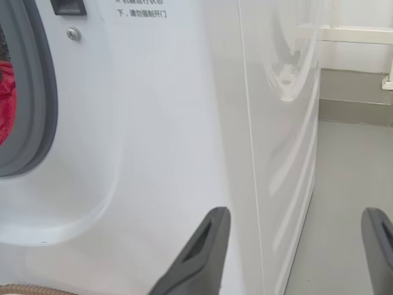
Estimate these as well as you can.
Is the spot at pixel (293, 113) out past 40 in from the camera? no
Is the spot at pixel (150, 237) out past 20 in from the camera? no
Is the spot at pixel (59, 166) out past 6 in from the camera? yes
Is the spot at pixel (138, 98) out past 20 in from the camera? no
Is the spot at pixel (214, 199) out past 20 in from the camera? no
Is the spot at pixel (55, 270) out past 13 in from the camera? yes
